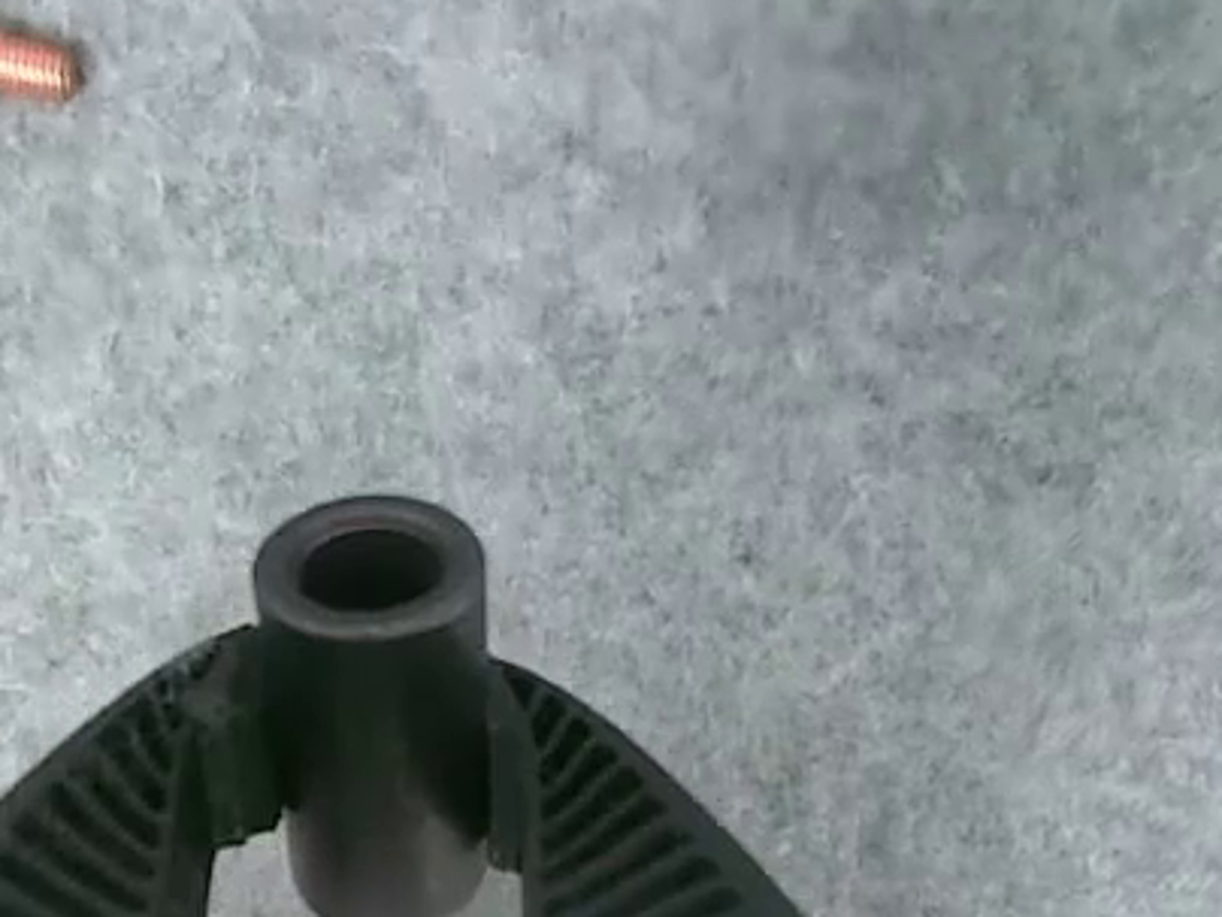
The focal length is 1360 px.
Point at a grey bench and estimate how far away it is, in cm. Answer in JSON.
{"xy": [972, 192], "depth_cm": 24.4}
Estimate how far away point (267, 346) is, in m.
0.249
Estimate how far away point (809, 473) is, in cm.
25.3
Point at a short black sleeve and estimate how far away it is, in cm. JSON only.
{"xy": [370, 797], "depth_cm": 12.2}
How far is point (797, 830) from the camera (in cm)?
26.6
